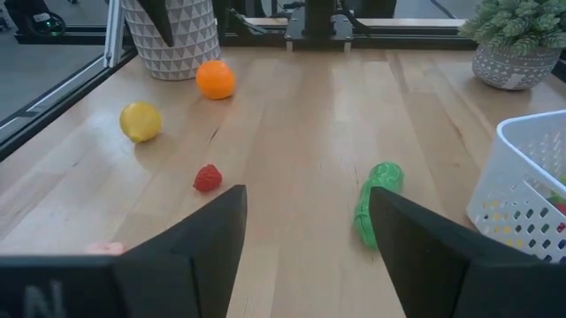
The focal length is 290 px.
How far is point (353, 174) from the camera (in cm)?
29.3
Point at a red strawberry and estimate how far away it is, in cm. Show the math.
Pixel: (209, 177)
Edge pixels: (197, 189), (217, 169)
Size in the image = √((217 − 197)² + (189 − 169)²) = 28 px
Physical size ≈ 2.7 cm
Distance = focal length × physical size / size in the image = 290 × 2.7 / 28 = 28.0 cm
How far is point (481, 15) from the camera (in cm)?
38.3
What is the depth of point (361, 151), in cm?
31.8
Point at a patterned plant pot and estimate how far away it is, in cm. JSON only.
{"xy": [173, 62], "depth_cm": 43.9}
